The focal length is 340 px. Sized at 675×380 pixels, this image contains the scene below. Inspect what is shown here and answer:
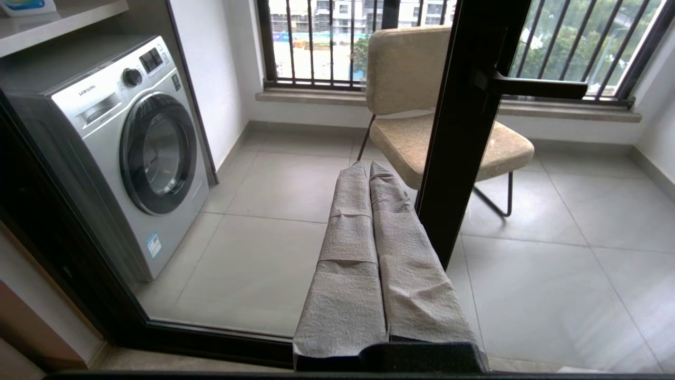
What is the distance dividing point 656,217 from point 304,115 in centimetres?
198.7

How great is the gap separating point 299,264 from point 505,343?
2.766 feet

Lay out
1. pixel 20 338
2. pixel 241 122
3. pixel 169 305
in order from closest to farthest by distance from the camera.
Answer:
pixel 20 338, pixel 169 305, pixel 241 122

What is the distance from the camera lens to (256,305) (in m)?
1.347

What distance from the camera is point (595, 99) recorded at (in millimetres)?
2037

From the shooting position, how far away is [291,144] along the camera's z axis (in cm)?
219.2

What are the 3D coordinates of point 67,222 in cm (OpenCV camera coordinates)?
(-67.9, 5.8, 87.2)

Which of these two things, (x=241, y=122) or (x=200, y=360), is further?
(x=241, y=122)

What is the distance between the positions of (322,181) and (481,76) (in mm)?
1523

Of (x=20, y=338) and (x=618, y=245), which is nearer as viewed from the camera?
(x=20, y=338)

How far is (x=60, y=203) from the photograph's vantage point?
834 mm

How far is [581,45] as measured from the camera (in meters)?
1.860

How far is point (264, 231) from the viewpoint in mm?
1638

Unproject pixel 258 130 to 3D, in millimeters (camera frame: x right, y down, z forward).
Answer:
(-521, -462, 2313)

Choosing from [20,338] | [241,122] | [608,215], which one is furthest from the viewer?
[241,122]

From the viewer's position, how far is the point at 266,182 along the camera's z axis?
191.1cm

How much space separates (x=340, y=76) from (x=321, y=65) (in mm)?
134

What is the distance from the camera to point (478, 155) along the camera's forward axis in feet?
1.730

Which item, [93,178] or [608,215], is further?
[608,215]

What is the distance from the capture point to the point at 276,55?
2122mm

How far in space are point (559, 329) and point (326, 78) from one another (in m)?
1.782

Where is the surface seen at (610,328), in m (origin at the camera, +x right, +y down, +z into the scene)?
(1.019, 0.477, 1.270)

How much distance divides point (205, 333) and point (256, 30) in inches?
64.32
